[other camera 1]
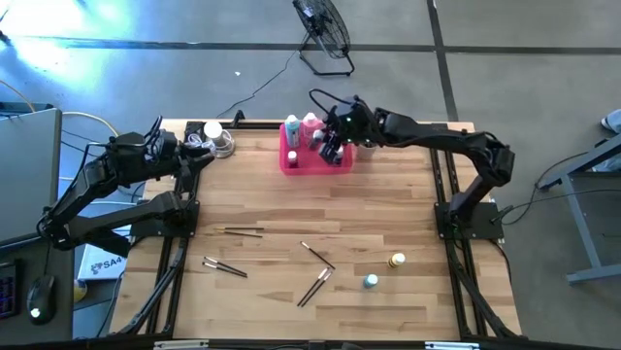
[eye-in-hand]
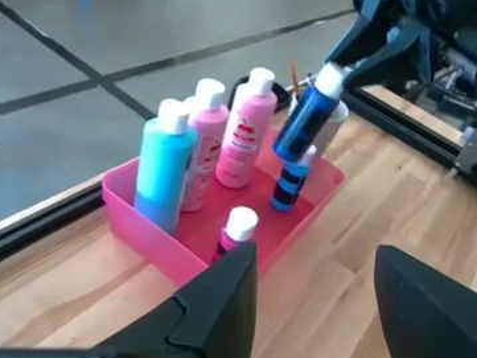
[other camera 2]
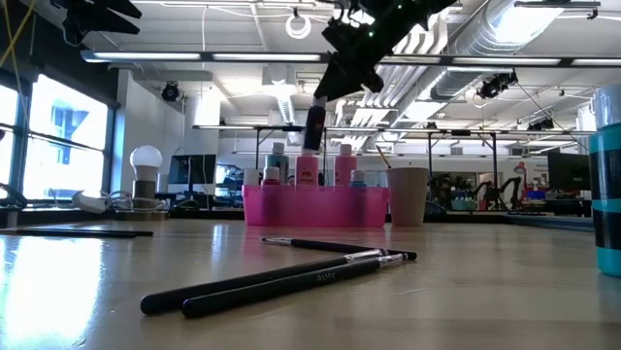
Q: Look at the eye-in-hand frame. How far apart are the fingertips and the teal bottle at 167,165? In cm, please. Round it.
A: About 32 centimeters
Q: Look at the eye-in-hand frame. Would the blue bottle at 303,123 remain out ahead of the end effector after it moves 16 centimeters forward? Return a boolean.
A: True
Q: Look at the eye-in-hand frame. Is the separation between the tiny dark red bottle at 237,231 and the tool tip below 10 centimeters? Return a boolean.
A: False
